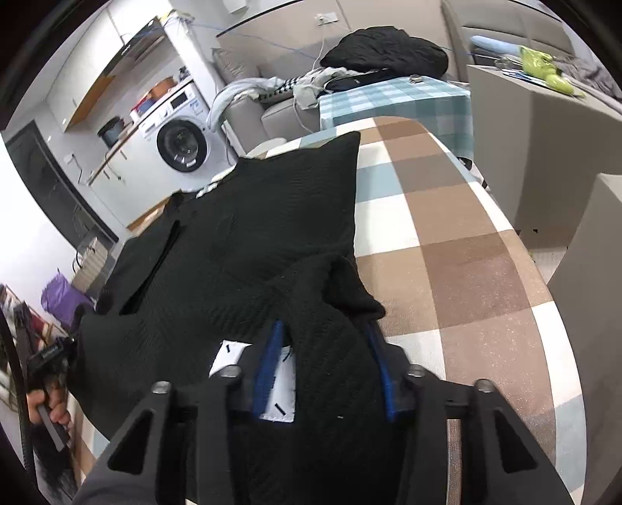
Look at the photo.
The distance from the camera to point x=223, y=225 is 10 in.
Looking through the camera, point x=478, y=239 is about 6 in away.
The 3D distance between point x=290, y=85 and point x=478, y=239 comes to 65 in.
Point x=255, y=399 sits 3 in from the camera.
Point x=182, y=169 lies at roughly 65 in from the camera.
